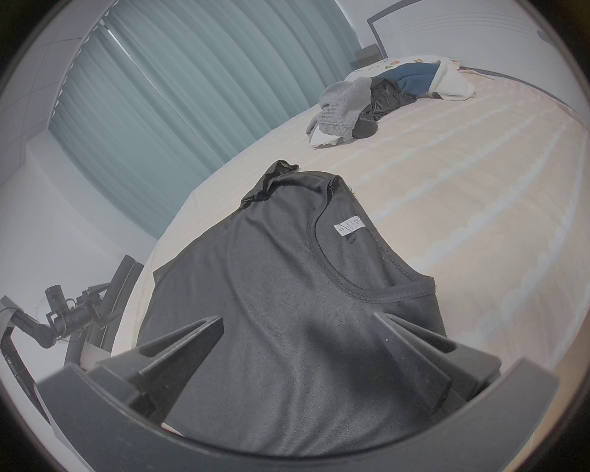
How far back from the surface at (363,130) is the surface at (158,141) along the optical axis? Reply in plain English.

Approximately 85.8 centimeters.

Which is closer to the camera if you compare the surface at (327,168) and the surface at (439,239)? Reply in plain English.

The nearer one is the surface at (439,239).

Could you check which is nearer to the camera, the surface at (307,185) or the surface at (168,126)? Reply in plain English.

The surface at (307,185) is nearer.

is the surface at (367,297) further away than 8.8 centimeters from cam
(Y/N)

Y

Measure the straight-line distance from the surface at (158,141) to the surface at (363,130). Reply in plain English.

Around 185.1 centimeters.

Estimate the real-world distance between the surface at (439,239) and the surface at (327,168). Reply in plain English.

23.3 centimeters

